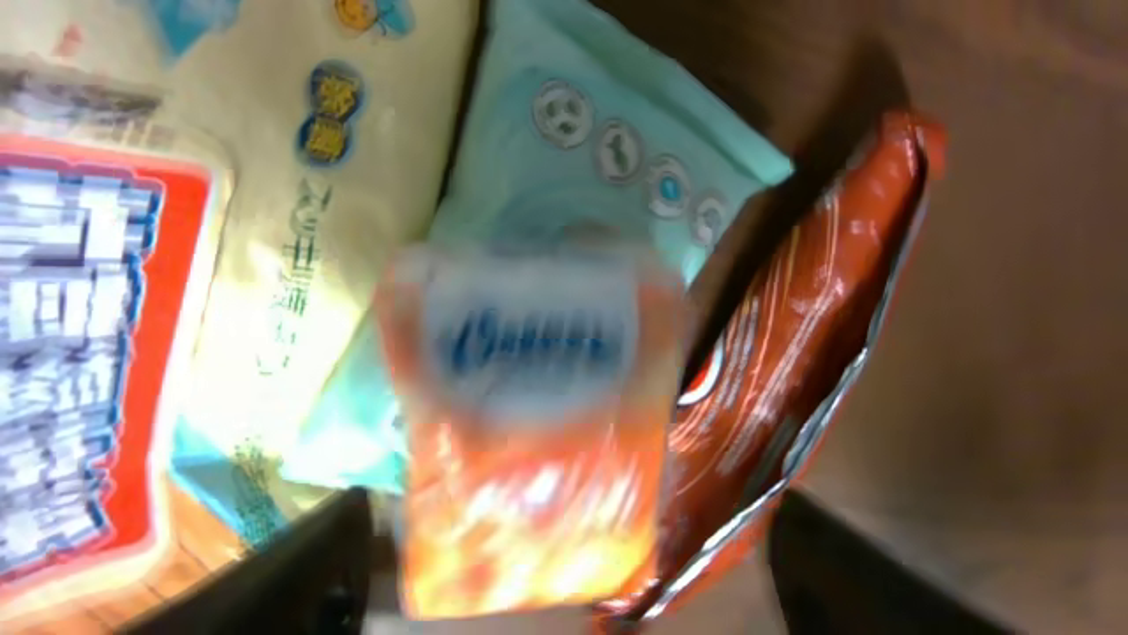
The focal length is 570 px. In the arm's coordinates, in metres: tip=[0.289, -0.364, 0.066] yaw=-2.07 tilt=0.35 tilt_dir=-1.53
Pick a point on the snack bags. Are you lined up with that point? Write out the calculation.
Snack bags: pixel (282, 265)
Where the gripper would land: (552, 501)
Error right in the picture ≈ -0.044 m
Error up in the picture ≈ 0.037 m
Picture right, in the arm's axes = (cos(yaw), sin(yaw)) = (cos(-2.07), sin(-2.07)) = (-0.479, -0.878)
Picture up, in the arm's axes = (-sin(yaw), cos(yaw)) = (0.878, -0.479)
Move = error right × picture right + error up × picture up = -0.044 × (-0.479, -0.878) + 0.037 × (0.878, -0.479) = (0.054, 0.021) m
Goal = tip + move = (0.289, -0.364) + (0.054, 0.021) = (0.343, -0.343) m
Distance to move = √(0.054² + 0.021²) = 0.058 m
Lined up (within 0.02 m)? 0.058 ≥ 0.02, so no
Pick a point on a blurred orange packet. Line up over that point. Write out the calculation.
Blurred orange packet: pixel (529, 441)
Where the gripper would land: (552, 501)
Error right in the picture ≈ -0.003 m
Error up in the picture ≈ 0.011 m
Picture right, in the arm's axes = (cos(yaw), sin(yaw)) = (cos(-2.07), sin(-2.07)) = (-0.479, -0.878)
Picture up, in the arm's axes = (-sin(yaw), cos(yaw)) = (0.878, -0.479)
Move = error right × picture right + error up × picture up = -0.003 × (-0.479, -0.878) + 0.011 × (0.878, -0.479) = (0.011, -0.003) m
Goal = tip + move = (0.289, -0.364) + (0.011, -0.003) = (0.300, -0.367) m
Distance to move = √(0.011² + (-0.003)²) = 0.011 m
Lined up already (within 0.02 m)? 0.011 < 0.02, so yes
